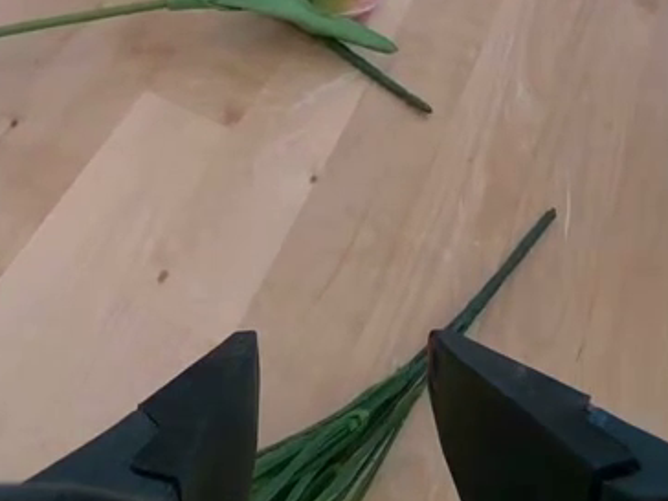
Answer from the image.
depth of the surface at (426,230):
284 millimeters.
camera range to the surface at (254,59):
307 millimeters.
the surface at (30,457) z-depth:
202 millimeters.
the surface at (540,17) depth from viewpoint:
372 millimeters.
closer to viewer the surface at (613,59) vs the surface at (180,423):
The surface at (180,423).
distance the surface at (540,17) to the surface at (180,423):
373 millimeters.
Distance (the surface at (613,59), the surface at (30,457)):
373 millimeters.
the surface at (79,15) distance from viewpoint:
286 millimeters.
